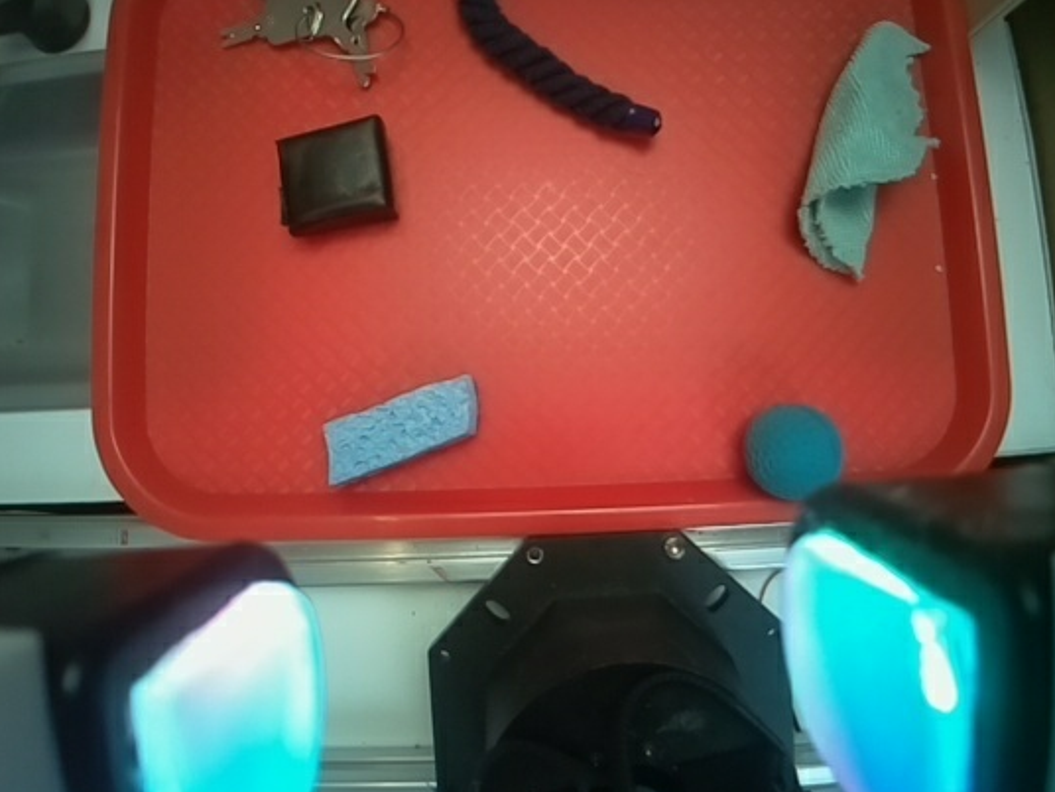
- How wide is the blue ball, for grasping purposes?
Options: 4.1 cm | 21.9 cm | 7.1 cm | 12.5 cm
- 4.1 cm
